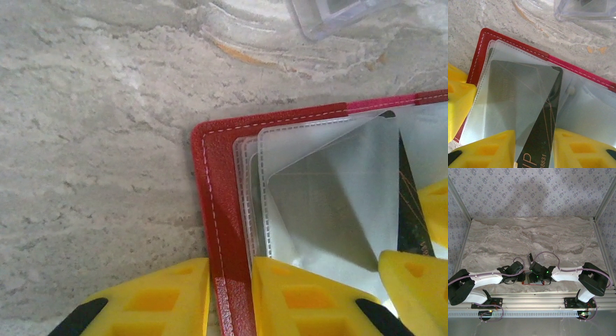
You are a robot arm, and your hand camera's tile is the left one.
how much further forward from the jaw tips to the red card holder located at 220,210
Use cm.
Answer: Estimated 0.7 centimeters.
